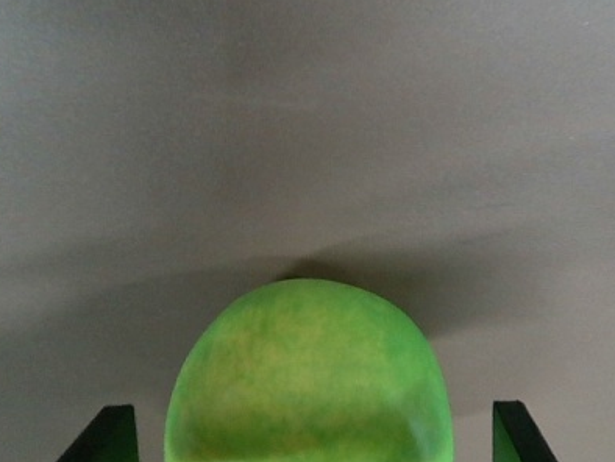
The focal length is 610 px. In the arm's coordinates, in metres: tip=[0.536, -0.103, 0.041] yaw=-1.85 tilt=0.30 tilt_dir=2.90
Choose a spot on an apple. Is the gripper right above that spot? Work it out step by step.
Apple: pixel (308, 437)
Going straight down, the gripper lands at: (314, 414)
Gap right in the image ≈ -0.001 m
Gap up in the image ≈ 0.008 m (measured in the arm's xy plane; from this camera angle, the point appears below the landing spot)
Image right, in the arm's axes = (cos(yaw), sin(yaw)) = (cos(-1.85), sin(-1.85)) = (-0.276, -0.961)
Image up, in the arm's axes = (-sin(yaw), cos(yaw)) = (0.961, -0.276)
Move = gap right × image right + gap up × image up = -0.001 × (-0.276, -0.961) + 0.008 × (0.961, -0.276) = (0.008, -0.001) m
New position = tip + move = (0.536, -0.103) + (0.008, -0.001) = (0.544, -0.104) m
Length of the move = √(0.008² + (-0.001)²) = 0.008 m
Lined up (within 0.02 m)? 0.008 < 0.02, so yes
